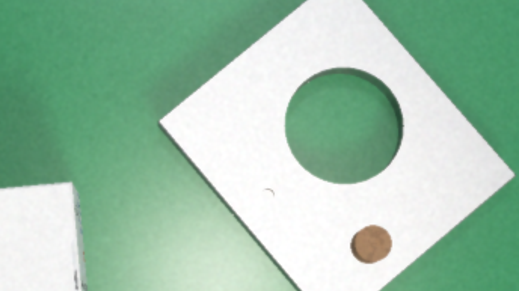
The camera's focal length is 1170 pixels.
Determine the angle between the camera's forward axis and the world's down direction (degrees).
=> 11°
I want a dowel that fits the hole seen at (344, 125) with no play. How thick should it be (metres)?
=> 0.040 m
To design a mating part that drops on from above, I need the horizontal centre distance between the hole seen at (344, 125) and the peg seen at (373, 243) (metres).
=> 0.041 m
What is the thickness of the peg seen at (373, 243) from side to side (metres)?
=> 0.012 m
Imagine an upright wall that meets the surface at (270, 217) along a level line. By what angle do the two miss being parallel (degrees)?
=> 90°
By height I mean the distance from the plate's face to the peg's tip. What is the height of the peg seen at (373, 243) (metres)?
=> 0.010 m
